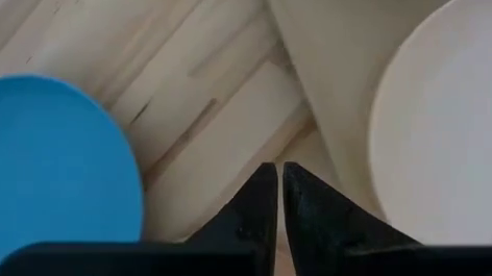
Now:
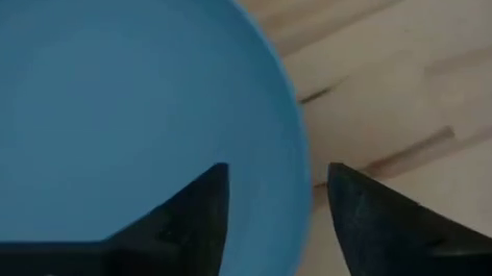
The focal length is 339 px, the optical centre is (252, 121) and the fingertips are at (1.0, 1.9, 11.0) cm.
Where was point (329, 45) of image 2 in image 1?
[138, 82]
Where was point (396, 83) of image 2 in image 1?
[178, 87]
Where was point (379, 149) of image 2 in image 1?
[182, 127]
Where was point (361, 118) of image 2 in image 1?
[167, 113]
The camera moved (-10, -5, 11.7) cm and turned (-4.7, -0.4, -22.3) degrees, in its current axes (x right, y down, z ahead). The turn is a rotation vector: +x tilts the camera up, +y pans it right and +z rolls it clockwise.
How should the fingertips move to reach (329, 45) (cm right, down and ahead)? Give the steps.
Same point in image 1: (138, 82)
Lens distortion: small
Without the rotation = (138, 82) rotated by (4.7, 0.4, 22.3) degrees = (168, 13)
Parallax in x = 168 - 329 = -161 px
Pixels from centre = 168 - 252 = -84 px
Depth = (focal length * move right - pixels from centre * move ahead) / parallax = (339 * (-10) - (-84) * 11.7) / (-161) = (-3390 - (-982.8)) / (-161) = -2407.2 / (-161) = 15.0 cm
Right of the camera = (x - centre x) * depth / focal length = (329 - 252) * 15.0 / 339 = 3.4 cm
Down from the camera = (y - centre y) * depth / focal length = (45 - 121) * 15.0 / 339 = -3.4 cm
Offset = (right, down, depth) - fingertips = (3.4, -3.4, 15.0) - (1.0, 1.9, 11.0) = (2.4, -5.3, 4.0) cm
Would the fingertips close on that exact spot? no
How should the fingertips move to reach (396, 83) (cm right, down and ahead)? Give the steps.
Same point in image 1: (178, 87)
Lens distortion: small
Without the rotation = (178, 87) rotated by (4.7, 0.4, 22.3) degrees = (203, 34)
Parallax in x = 203 - 396 = -193 px
Pixels from centre = 203 - 252 = -49 px
Depth = (focal length * move right - pixels from centre * move ahead) / parallax = (339 * (-10) - (-49) * 11.7) / (-193) = (-3390 - (-573.3)) / (-193) = -2816.7 / (-193) = 14.6 cm
Right of the camera = (x - centre x) * depth / focal length = (396 - 252) * 14.6 / 339 = 6.2 cm
Down from the camera = (y - centre y) * depth / focal length = (83 - 121) * 14.6 / 339 = -1.6 cm
Offset = (right, down, depth) - fingertips = (6.2, -1.6, 14.6) - (1.0, 1.9, 11.0) = (5.2, -3.5, 3.6) cm
Would the fingertips close on that exact spot? no
